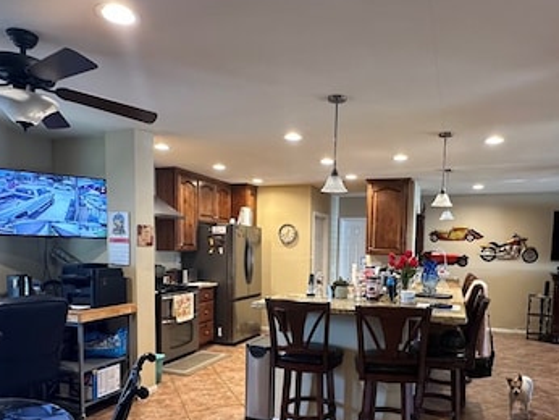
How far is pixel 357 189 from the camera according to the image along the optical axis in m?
7.68

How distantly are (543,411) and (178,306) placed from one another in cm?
396

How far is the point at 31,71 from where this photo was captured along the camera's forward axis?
7.11ft

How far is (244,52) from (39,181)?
238 centimetres

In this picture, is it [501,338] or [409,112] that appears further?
[501,338]

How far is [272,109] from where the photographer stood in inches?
130

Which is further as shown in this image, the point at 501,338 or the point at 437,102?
the point at 501,338

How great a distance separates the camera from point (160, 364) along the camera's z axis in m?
4.50

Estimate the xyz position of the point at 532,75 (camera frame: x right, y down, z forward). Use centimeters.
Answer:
(143, -74, 249)

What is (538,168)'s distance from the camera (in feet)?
17.1

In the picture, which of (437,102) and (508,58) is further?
(437,102)

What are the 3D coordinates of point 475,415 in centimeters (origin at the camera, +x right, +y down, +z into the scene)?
(171, 179, 344)

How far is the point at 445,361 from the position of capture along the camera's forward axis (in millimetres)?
2817

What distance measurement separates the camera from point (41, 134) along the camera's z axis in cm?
440

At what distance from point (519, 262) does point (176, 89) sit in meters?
6.56

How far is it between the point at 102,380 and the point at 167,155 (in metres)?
2.53

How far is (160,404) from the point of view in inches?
149

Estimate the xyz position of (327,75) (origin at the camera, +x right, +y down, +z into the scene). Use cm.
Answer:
(29, -75, 264)

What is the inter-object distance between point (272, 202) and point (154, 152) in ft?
9.39

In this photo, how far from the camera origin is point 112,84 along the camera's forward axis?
9.60 feet

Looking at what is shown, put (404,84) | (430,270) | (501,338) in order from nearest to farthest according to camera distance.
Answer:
(404,84) < (430,270) < (501,338)

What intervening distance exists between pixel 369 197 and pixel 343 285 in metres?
2.81

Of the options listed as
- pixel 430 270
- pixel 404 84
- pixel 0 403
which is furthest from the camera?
pixel 430 270
